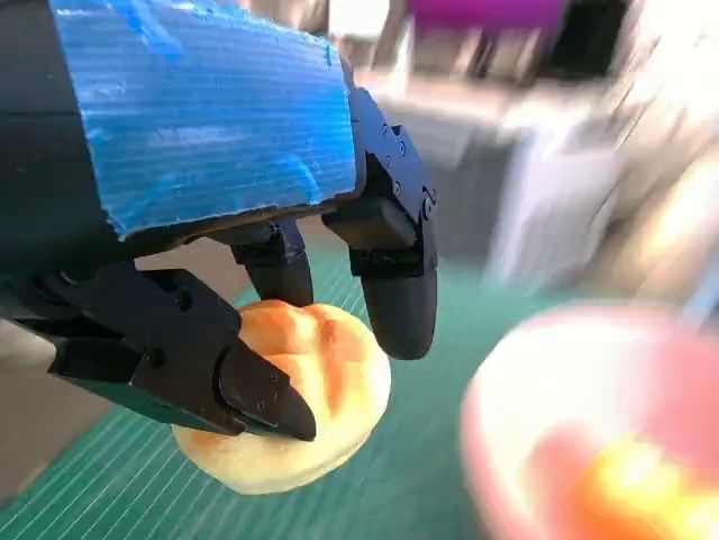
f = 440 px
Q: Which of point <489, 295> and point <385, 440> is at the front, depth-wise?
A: Of point <385, 440> and point <489, 295>, the one nearer the lens is point <385, 440>.
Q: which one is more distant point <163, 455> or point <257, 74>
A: Between point <163, 455> and point <257, 74>, the object deeper in the scene is point <163, 455>.
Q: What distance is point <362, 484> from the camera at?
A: From the lens, point <362, 484> is about 0.251 metres away.
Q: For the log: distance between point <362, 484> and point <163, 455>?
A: The actual distance between point <362, 484> and point <163, 455> is close to 0.118 metres.
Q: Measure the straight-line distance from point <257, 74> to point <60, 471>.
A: Point <257, 74> and point <60, 471> sit about 0.276 metres from each other.
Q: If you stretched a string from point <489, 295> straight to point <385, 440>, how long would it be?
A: The distance separating point <489, 295> and point <385, 440> is roughly 0.224 metres.
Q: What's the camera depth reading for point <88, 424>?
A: Looking through the camera, point <88, 424> is about 0.274 metres away.
